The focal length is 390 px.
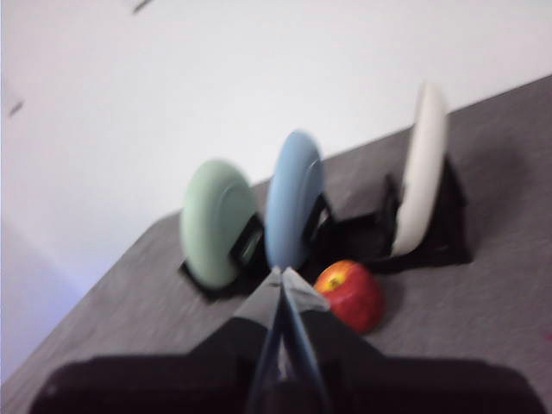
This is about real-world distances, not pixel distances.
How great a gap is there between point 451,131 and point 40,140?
1.044 m

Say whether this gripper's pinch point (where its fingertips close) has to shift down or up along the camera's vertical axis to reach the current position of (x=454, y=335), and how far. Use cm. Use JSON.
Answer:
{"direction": "down", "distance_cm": 9.3}

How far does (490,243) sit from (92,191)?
1.060 m

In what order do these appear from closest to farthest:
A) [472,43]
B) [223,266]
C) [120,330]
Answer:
[223,266], [472,43], [120,330]

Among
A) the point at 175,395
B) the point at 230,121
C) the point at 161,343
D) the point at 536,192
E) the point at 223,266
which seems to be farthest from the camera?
the point at 230,121

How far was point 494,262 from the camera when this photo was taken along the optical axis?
1.314ft

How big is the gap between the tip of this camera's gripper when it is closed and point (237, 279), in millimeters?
463

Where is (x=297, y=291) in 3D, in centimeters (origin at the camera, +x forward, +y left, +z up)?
(11.3, -0.4, -2.5)

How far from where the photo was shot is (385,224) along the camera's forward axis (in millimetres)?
490

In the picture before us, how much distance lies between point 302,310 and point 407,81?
2.346 feet

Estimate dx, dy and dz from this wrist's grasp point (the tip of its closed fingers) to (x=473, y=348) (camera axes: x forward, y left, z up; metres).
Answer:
(0.204, -0.165, -0.098)

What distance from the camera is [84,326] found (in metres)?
0.821

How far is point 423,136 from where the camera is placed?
0.349 m

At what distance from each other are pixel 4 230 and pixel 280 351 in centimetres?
144.5

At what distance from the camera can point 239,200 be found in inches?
21.63

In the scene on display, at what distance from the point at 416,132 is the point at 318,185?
0.600ft

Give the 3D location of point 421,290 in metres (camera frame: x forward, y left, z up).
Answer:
(0.422, -0.150, -0.091)

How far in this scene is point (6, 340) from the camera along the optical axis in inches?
46.64

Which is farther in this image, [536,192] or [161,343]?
[161,343]

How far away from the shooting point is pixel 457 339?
13.89 inches

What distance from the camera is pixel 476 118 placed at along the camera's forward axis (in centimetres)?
66.4

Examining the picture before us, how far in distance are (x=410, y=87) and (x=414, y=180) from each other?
0.442 metres

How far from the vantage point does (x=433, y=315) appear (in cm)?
38.8

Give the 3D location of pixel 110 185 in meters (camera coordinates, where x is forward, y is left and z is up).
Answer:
(1.107, 0.488, 0.057)

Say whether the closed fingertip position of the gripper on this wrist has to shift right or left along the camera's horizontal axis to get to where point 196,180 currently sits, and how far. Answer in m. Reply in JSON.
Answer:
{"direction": "left", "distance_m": 0.108}

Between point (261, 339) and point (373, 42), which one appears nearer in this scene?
point (261, 339)

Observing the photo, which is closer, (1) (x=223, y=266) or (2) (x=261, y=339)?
(2) (x=261, y=339)
